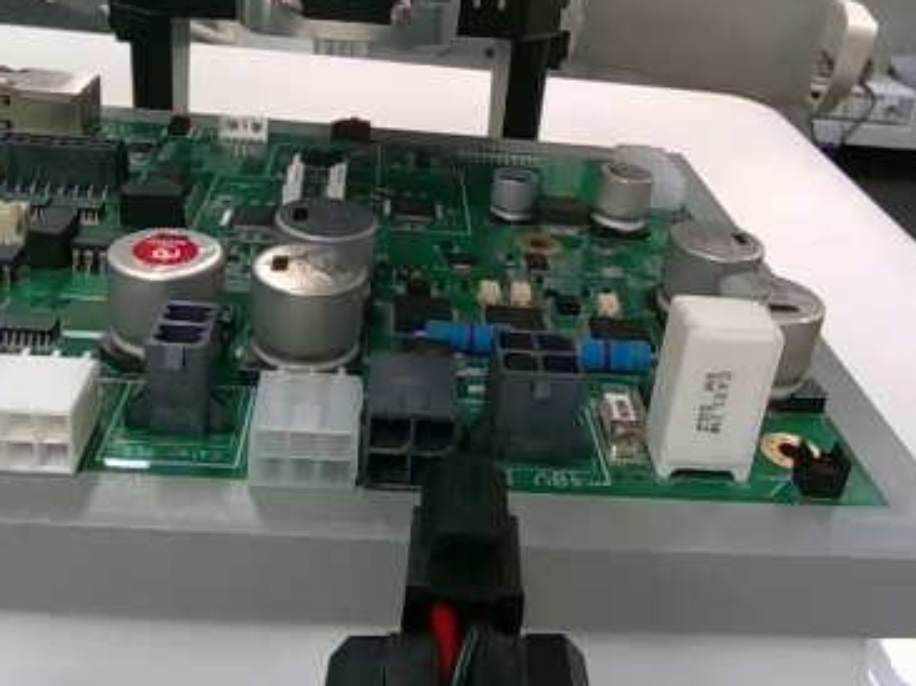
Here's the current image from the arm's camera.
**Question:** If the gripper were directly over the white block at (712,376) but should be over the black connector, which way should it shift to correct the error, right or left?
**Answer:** Left.

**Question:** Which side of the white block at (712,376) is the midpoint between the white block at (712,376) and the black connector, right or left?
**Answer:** Left.

